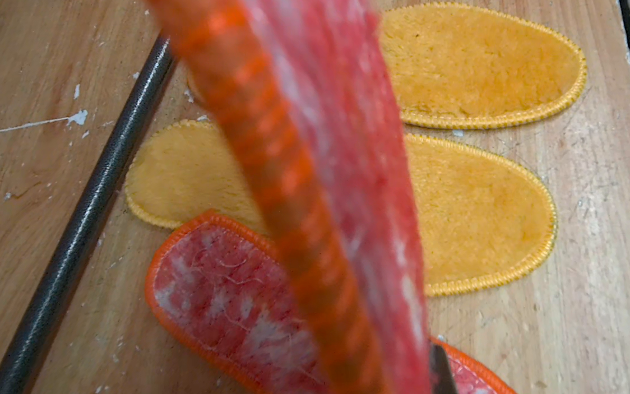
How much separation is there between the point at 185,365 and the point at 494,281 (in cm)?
15.7

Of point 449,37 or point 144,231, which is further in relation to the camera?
point 144,231

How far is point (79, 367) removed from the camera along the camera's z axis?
23.2 cm

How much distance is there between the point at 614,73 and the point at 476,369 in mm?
165

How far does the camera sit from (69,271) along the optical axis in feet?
0.813

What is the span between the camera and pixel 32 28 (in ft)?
1.056

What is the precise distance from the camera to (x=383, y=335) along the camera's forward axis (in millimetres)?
65

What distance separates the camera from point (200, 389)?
0.685 ft

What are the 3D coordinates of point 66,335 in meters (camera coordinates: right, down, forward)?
(-0.125, 0.066, 0.240)

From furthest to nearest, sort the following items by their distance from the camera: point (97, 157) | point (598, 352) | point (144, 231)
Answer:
point (97, 157) > point (144, 231) > point (598, 352)

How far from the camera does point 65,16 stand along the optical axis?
0.316 metres

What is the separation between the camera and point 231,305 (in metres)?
0.204

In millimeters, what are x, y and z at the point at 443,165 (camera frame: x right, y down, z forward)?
(70, -16, 193)

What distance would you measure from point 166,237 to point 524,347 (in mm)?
197

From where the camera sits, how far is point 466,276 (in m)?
0.175

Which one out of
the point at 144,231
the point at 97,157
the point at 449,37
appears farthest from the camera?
the point at 97,157

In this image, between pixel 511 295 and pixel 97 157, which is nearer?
pixel 511 295

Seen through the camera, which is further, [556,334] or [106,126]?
[106,126]

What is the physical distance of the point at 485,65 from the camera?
19.6cm

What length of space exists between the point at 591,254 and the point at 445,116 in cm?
9.8

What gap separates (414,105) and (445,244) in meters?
0.075

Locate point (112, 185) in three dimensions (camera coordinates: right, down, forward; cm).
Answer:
(-11.3, -0.9, 25.1)

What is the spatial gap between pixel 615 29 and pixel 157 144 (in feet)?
0.921
